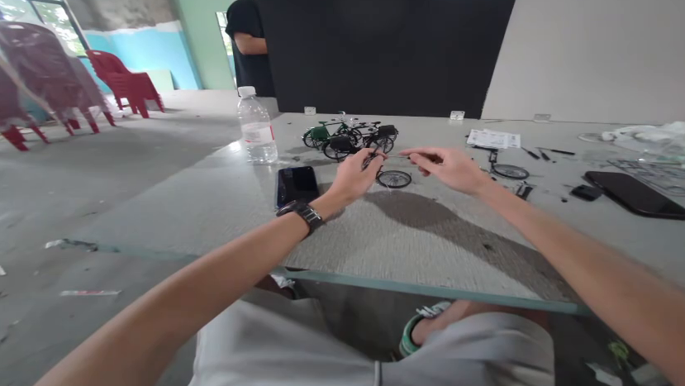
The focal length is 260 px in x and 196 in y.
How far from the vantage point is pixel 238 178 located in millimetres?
552

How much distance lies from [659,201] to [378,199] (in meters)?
0.47

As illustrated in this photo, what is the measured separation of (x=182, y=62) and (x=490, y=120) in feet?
21.70

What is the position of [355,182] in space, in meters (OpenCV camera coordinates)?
(0.020, -0.023, 0.392)

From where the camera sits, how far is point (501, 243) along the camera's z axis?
0.37 meters

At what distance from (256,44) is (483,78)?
99.7 centimetres

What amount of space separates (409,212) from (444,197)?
0.286 feet

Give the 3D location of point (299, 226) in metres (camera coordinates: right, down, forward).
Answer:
(-0.054, 0.053, 0.355)

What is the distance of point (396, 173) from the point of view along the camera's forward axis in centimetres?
52.7

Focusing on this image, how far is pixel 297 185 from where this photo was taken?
80.9cm

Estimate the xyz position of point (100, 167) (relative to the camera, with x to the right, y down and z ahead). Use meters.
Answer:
(-1.893, -0.269, 2.047)

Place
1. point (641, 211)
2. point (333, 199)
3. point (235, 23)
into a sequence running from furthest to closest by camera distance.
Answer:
point (235, 23) → point (641, 211) → point (333, 199)

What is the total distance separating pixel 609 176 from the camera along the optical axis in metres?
0.50

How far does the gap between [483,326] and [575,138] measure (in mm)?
700

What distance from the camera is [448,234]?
15.33 inches

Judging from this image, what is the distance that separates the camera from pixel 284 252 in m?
0.34

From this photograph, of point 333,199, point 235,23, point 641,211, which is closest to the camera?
point 333,199

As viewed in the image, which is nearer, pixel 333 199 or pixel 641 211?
pixel 333 199

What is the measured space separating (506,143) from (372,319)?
0.89 meters

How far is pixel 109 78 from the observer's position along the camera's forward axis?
123.95 inches

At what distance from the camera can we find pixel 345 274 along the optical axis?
34.1cm

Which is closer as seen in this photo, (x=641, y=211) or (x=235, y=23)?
(x=641, y=211)
